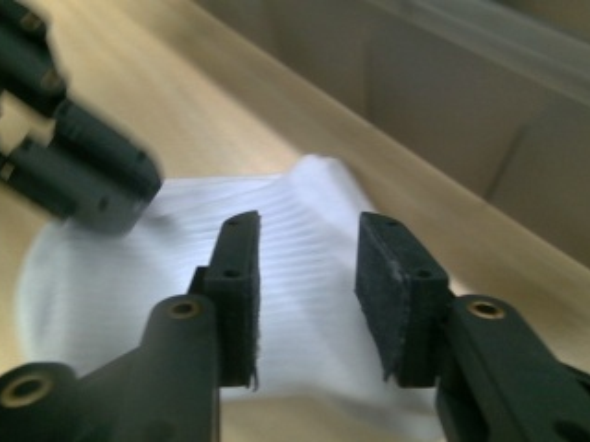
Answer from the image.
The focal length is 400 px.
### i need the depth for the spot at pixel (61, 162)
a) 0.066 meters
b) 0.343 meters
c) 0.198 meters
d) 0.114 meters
d) 0.114 meters

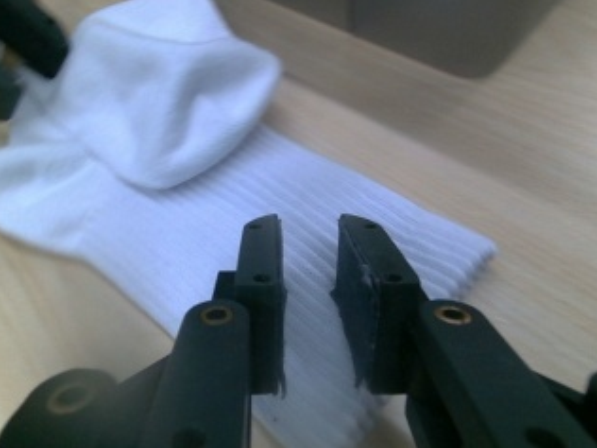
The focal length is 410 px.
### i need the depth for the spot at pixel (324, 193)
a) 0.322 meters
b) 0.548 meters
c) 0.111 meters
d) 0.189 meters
c) 0.111 meters

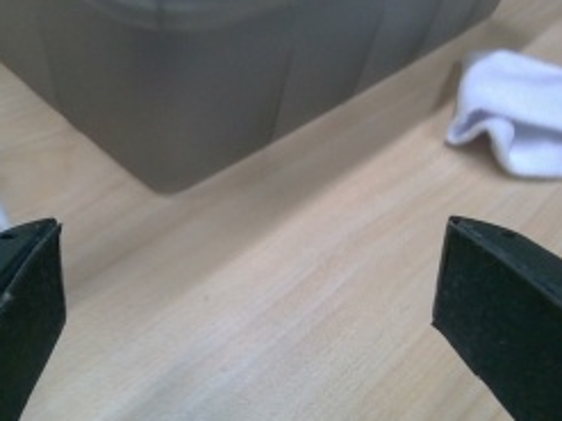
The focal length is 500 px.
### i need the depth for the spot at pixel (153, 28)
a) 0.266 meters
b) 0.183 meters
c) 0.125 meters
c) 0.125 meters

